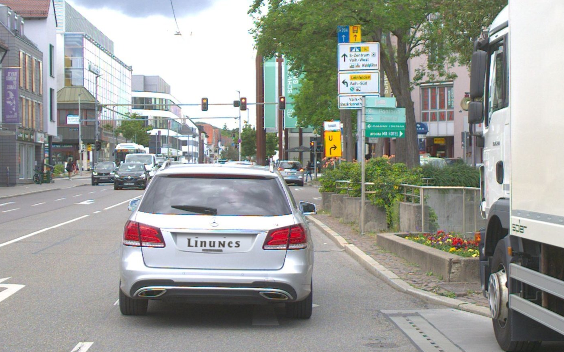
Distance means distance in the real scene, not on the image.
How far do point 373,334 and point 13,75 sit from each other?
69.0 meters

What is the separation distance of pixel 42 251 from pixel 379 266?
5863 millimetres

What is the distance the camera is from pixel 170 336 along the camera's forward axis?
11934 millimetres

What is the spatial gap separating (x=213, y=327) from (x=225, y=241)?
1082 mm

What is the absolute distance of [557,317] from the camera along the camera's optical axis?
913 centimetres

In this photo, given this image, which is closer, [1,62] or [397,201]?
[397,201]

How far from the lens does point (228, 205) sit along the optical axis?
1211 centimetres

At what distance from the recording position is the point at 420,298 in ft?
52.0

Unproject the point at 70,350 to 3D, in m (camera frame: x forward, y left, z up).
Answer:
(10.87, 1.67, -1.37)

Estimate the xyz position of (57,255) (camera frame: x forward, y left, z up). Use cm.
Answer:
(2181, 356, -125)

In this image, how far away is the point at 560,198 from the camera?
28.6ft

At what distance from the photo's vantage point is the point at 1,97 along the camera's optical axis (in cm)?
7552

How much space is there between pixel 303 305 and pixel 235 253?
783mm

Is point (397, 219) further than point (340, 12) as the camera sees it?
No

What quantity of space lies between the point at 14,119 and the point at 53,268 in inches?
2419

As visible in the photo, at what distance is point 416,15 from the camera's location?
49432mm

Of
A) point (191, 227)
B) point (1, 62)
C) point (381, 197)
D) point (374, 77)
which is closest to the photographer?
point (191, 227)

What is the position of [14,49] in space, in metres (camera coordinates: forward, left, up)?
(79.07, 15.36, 7.21)

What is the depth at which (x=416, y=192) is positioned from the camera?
27705mm

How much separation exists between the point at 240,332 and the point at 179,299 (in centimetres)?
69

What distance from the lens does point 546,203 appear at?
904 centimetres

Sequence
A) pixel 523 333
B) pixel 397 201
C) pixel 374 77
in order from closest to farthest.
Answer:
pixel 523 333
pixel 397 201
pixel 374 77
